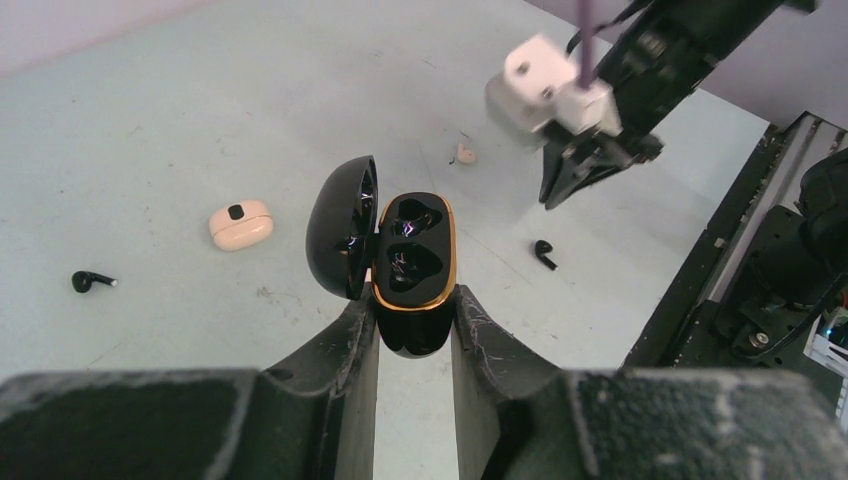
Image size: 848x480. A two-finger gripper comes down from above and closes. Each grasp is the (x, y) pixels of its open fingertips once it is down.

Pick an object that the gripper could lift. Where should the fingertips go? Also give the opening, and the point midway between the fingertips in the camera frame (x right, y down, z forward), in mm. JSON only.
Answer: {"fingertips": [[205, 244], [282, 218]], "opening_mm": 70, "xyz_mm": [-169, -9, 397]}

